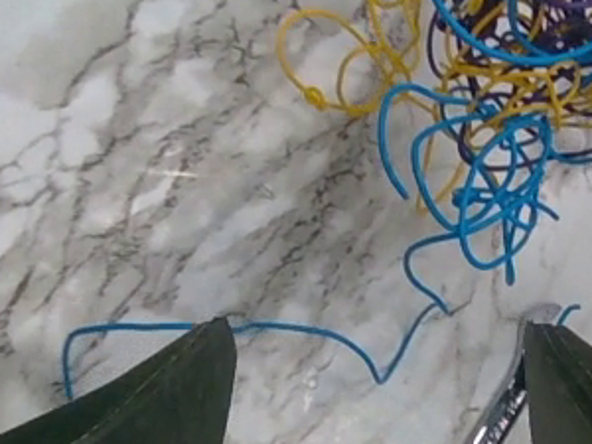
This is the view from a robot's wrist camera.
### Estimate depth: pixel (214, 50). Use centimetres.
The camera is 29.1 centimetres from pixel (214, 50).

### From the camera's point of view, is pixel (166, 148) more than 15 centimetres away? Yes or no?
Yes.

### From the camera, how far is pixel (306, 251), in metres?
It's 0.284 metres away.

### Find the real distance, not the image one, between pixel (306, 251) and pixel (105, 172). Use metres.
Somewhere around 0.073 metres.

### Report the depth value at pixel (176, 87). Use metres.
Maybe 0.282 metres.

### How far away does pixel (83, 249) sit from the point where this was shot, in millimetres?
Its depth is about 257 millimetres.

